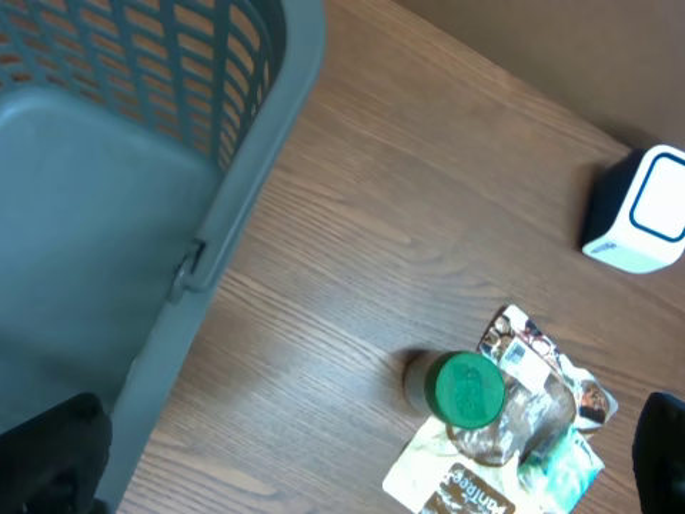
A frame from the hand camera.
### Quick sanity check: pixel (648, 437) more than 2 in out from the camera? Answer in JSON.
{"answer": true}

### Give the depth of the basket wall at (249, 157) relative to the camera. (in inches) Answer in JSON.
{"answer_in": 7.9}

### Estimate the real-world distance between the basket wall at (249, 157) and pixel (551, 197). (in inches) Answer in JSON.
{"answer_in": 17.9}

